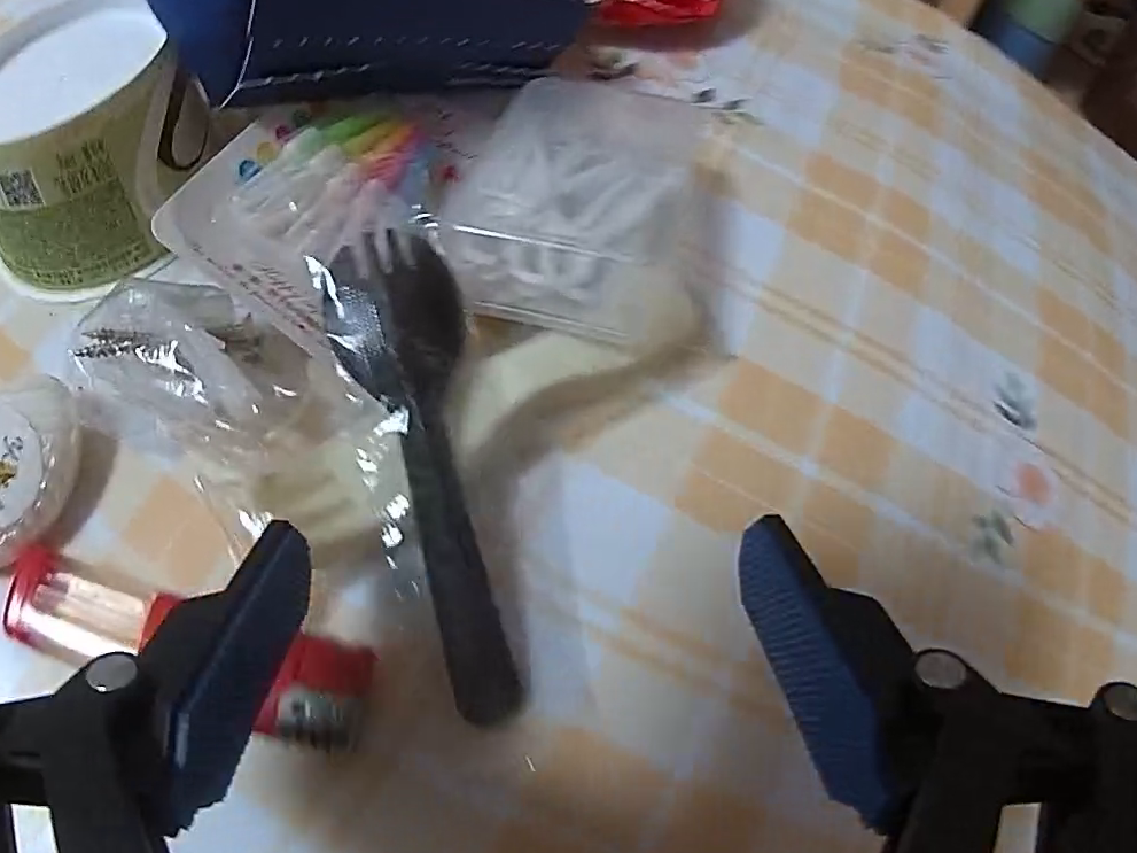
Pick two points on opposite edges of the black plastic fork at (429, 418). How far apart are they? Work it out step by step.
True span ≈ 9.9 cm
Edge pixels: (367, 238), (521, 684)
Span in pixels = √((521 - 367)² + (684 - 238)²) = 472 px
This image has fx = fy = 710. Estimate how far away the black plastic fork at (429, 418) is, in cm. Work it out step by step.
Distance = focal length · true span / span in pixels = 710 · 9.9 / 472 = 14.9 cm
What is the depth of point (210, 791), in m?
0.07
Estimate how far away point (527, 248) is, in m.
0.17
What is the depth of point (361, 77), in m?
0.17
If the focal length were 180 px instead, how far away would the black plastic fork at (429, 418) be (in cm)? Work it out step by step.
Distance = focal length · true span / span in pixels = 180 · 9.9 / 472 = 3.8 cm
